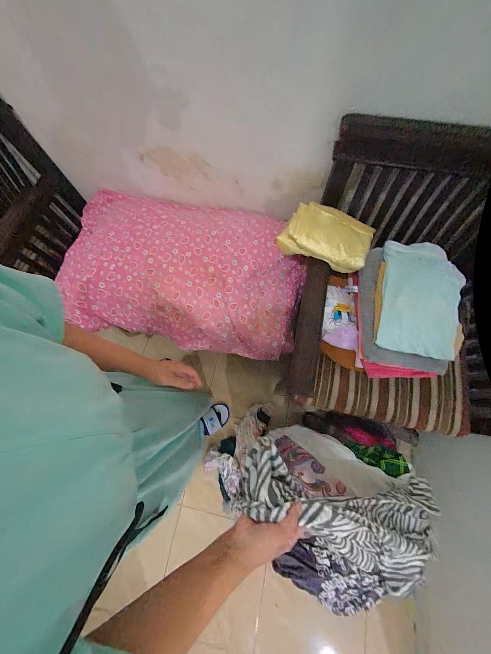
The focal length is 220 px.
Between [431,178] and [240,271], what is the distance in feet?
1.862

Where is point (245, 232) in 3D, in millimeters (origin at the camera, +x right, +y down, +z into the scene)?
(0, -310, 729)

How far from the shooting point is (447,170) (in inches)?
22.45

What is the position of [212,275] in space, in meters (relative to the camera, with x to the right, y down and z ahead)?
(-0.100, -0.158, 0.686)

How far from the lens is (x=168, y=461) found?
1.739 ft

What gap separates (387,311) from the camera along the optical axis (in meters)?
0.567

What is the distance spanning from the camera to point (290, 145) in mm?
571

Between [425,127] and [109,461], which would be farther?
[425,127]

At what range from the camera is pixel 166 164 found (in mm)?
783

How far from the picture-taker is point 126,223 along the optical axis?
740 millimetres

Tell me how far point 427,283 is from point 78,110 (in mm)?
1150

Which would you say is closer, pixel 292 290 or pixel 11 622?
pixel 11 622

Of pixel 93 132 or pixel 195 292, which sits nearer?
pixel 195 292

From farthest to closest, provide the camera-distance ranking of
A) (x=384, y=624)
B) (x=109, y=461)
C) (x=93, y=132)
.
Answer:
(x=384, y=624)
(x=93, y=132)
(x=109, y=461)

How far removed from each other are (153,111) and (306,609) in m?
1.828

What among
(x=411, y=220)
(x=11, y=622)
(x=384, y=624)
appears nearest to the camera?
(x=11, y=622)

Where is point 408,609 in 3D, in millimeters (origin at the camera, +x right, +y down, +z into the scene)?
(598, 1037, 818)

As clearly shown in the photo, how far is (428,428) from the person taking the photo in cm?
68.6

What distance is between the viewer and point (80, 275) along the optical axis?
2.362 feet

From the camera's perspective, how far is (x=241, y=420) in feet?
3.436

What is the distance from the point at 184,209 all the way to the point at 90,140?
1.258 ft

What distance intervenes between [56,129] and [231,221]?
68.4 cm

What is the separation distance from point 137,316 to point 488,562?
1.408 metres
